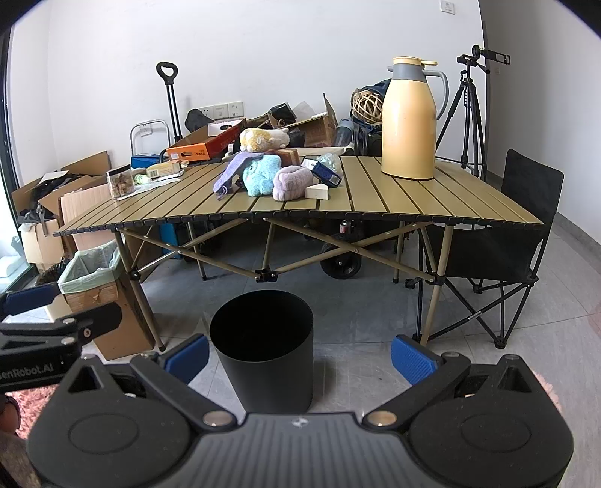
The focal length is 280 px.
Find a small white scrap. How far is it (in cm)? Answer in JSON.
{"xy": [318, 190], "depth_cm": 49.7}
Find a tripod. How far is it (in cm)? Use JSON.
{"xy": [466, 90], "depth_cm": 93.7}
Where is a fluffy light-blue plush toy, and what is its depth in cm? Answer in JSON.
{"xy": [259, 173], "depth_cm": 52.3}
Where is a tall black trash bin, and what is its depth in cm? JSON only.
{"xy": [261, 332], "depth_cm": 70.3}
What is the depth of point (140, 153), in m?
1.41
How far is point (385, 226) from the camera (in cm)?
116.9
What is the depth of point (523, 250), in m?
0.61
